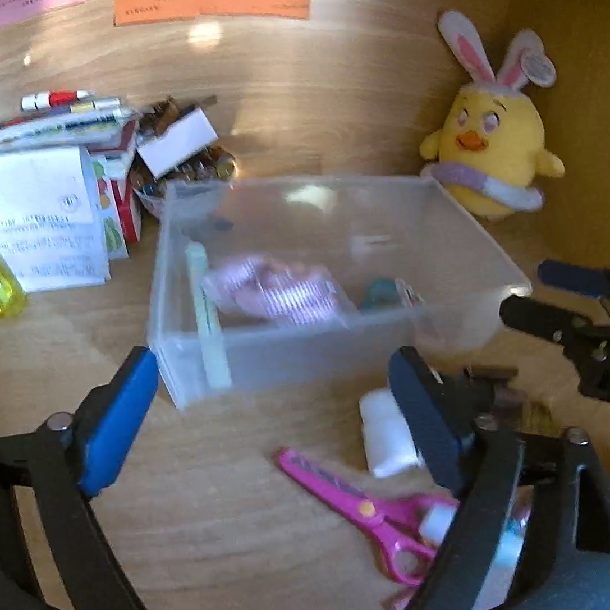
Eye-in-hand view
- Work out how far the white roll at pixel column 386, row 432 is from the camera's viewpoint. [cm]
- It's roughly 17.5cm from the lens.
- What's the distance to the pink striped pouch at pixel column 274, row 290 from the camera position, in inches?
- 6.6in.
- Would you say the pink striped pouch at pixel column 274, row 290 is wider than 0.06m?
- No.
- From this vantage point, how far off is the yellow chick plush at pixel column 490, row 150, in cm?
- Roughly 33.2cm from the viewpoint.
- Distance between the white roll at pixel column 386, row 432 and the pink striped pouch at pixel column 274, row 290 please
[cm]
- My estimate is 10.7cm.
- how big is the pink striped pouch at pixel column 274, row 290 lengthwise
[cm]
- I'd say 8.1cm.
